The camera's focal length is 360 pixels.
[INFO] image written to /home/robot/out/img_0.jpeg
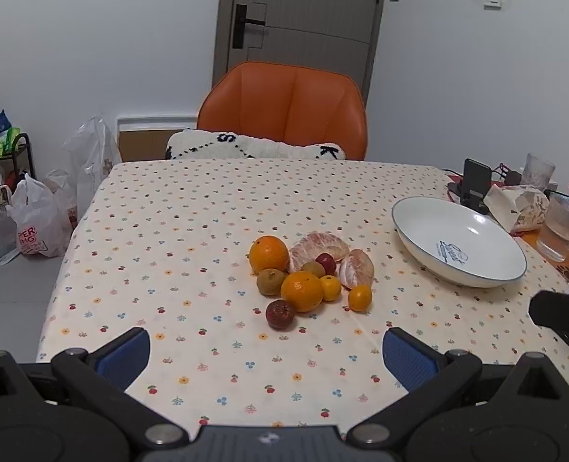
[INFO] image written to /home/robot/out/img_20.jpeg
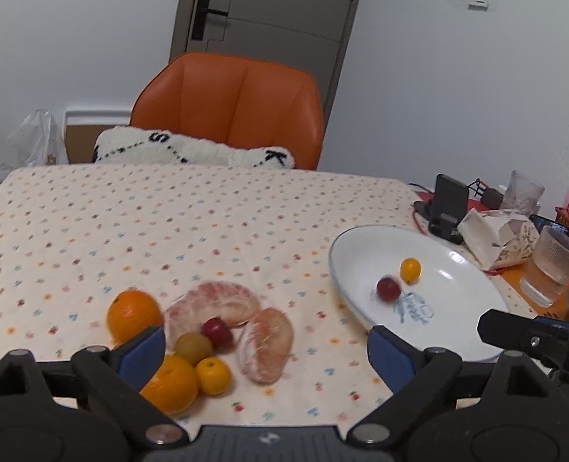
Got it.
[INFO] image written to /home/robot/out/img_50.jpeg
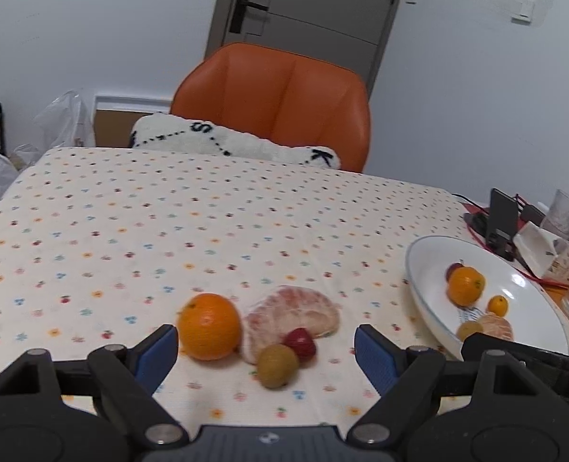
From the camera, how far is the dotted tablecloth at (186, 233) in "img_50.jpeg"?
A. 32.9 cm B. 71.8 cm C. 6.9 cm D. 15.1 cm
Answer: A
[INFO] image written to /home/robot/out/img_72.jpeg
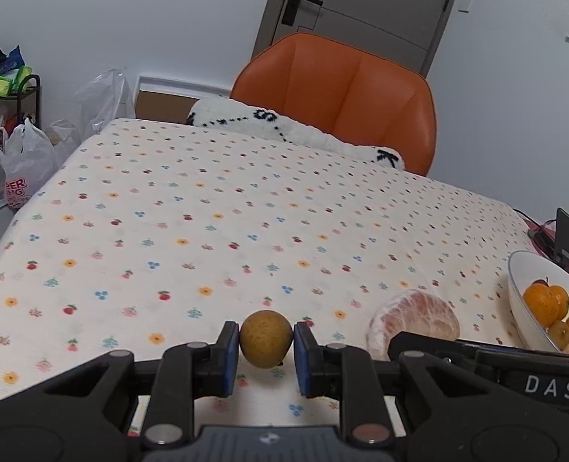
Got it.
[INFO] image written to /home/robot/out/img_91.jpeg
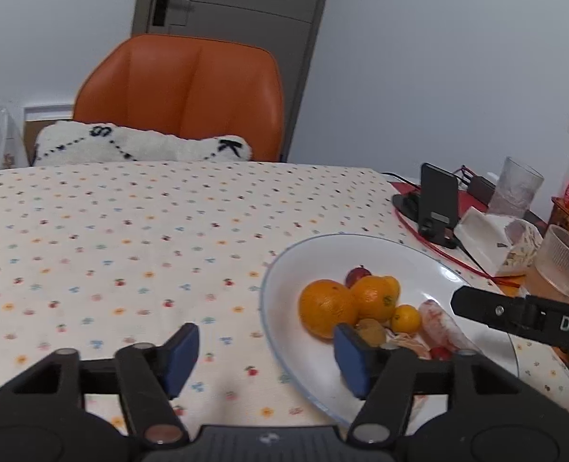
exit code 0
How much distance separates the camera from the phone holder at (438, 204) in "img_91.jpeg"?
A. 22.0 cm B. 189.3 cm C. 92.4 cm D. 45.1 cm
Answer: D
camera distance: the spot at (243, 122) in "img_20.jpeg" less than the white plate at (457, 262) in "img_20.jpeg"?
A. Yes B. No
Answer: B
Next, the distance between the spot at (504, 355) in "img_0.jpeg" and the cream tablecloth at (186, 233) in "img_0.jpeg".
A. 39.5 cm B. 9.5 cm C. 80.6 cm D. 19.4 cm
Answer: A
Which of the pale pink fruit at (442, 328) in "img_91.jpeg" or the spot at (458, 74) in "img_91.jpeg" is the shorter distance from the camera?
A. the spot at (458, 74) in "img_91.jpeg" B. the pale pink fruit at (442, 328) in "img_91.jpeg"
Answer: B
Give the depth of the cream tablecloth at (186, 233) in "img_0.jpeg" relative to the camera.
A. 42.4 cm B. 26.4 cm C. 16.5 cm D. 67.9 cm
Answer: A
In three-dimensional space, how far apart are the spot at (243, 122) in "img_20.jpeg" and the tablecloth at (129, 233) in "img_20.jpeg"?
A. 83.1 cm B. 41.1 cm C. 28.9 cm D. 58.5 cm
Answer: D
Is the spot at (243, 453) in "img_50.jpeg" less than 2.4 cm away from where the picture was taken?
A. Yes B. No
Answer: B
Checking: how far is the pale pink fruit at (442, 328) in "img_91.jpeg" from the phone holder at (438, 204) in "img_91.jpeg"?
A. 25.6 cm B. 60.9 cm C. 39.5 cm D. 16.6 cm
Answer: A
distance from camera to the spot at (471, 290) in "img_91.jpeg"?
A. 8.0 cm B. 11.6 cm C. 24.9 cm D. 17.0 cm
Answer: D
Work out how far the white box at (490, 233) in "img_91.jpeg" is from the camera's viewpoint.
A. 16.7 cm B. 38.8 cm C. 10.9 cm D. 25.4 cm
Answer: B
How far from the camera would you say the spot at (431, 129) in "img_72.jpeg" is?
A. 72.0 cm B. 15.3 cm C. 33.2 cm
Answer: A
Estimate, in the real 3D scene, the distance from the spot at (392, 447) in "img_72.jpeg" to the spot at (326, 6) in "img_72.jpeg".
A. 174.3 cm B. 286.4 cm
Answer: A
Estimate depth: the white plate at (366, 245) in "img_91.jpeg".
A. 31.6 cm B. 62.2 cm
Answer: A
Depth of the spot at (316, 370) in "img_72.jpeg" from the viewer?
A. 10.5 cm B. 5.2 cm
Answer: A
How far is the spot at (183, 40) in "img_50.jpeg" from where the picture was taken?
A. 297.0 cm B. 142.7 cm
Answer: B
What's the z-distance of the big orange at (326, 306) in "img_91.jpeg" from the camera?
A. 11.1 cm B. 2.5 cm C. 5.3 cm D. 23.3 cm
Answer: D
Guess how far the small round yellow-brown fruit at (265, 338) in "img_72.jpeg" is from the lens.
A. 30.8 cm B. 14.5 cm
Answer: B
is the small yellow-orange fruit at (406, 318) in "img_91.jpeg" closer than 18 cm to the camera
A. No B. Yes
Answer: A
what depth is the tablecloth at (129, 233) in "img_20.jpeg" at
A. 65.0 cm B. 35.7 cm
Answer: B
